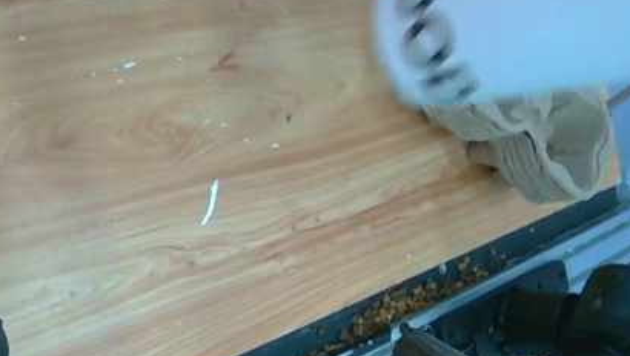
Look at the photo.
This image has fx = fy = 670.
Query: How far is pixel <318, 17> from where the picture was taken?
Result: 543 millimeters
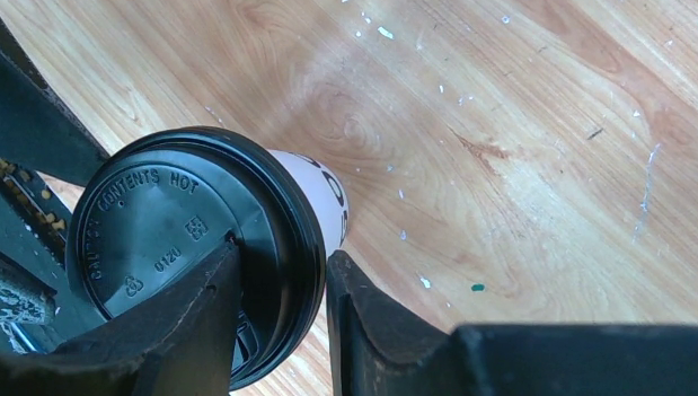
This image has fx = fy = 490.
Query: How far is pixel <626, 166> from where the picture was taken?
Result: 224 millimeters
